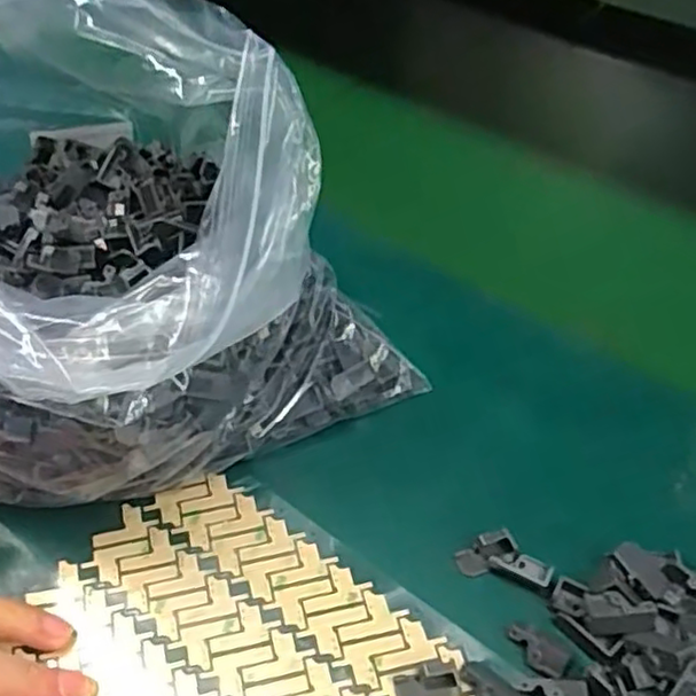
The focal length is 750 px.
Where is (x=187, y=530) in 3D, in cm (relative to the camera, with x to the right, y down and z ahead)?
(-6.5, 7.4, 29.8)

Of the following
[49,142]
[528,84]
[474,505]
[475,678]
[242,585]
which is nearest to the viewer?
[475,678]

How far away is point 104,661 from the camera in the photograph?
0.856ft

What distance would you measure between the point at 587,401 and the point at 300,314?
0.132 m

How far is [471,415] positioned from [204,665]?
155 mm

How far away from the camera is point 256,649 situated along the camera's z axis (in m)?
0.264

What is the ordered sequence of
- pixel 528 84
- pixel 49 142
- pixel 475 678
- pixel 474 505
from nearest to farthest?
pixel 475 678 → pixel 474 505 → pixel 49 142 → pixel 528 84

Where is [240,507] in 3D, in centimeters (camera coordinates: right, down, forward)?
(-4.5, 6.6, 30.5)

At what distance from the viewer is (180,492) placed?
1.004 feet

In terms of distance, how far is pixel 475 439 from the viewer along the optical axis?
0.330 metres

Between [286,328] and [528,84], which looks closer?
[286,328]

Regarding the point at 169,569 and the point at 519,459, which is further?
the point at 519,459

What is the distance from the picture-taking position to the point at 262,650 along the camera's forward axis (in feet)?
0.867

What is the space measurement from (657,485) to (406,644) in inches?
4.93

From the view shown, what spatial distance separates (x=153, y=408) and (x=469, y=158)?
28.4 centimetres

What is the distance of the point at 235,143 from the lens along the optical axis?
8.93 inches

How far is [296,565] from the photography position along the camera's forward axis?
288mm

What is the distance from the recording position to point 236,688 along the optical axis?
256mm

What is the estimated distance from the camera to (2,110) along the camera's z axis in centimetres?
32.8

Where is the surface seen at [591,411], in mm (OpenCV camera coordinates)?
(105, 28, 339)

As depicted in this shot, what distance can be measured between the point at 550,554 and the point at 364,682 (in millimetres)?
88

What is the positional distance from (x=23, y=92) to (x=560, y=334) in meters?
0.266

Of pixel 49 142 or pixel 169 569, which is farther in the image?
pixel 49 142
